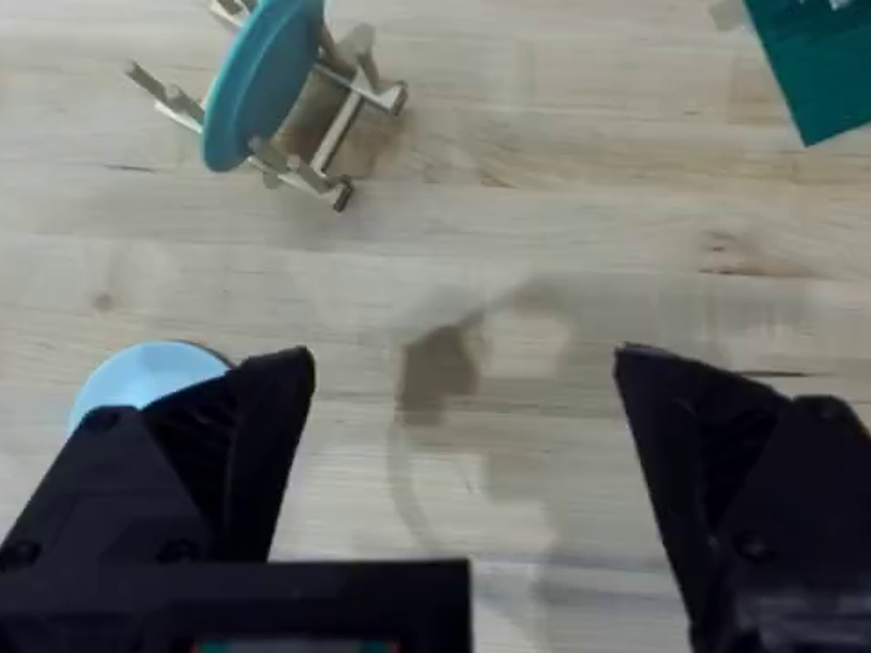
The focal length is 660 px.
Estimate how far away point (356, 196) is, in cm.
40.6
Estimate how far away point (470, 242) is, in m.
0.402
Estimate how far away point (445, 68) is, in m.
0.407
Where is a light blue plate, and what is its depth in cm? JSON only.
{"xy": [155, 369], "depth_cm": 40.2}
